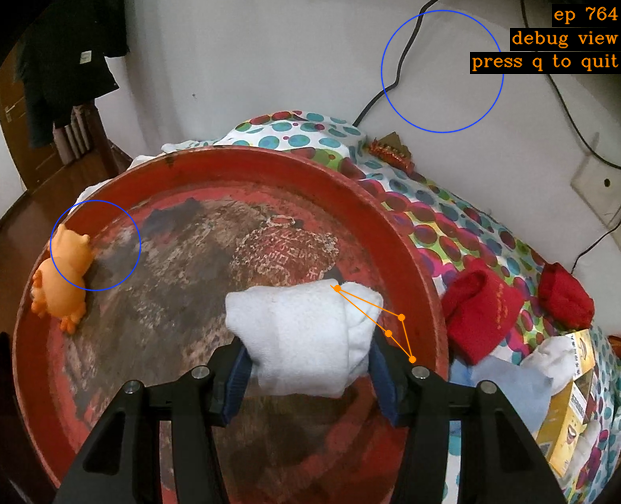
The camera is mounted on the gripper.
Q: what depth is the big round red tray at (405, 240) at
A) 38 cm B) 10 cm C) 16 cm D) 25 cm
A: C) 16 cm
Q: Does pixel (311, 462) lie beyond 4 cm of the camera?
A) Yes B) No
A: A) Yes
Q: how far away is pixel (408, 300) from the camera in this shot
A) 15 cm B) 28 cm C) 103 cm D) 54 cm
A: A) 15 cm
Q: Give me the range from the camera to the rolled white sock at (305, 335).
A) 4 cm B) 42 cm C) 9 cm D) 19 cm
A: C) 9 cm
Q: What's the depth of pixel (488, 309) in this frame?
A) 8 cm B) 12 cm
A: B) 12 cm
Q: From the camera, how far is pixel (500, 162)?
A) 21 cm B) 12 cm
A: A) 21 cm
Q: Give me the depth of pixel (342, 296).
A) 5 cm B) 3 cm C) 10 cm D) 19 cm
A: C) 10 cm
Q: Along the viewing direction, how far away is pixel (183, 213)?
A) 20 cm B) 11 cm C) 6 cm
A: A) 20 cm
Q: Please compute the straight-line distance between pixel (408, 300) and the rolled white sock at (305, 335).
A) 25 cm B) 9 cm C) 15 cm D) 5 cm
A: B) 9 cm
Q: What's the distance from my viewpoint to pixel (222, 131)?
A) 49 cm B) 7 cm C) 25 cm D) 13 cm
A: A) 49 cm
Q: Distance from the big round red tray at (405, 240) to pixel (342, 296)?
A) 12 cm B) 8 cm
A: B) 8 cm
